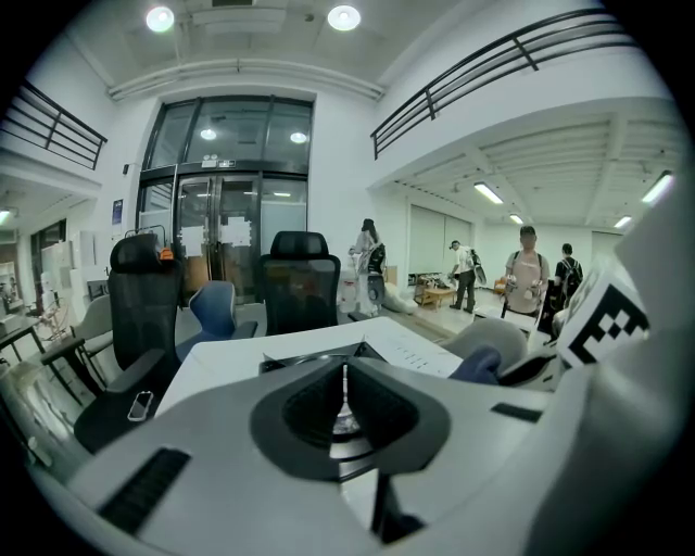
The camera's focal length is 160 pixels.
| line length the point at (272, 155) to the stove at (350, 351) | 12ft |
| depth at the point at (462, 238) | 16ft |
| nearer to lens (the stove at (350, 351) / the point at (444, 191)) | the stove at (350, 351) |
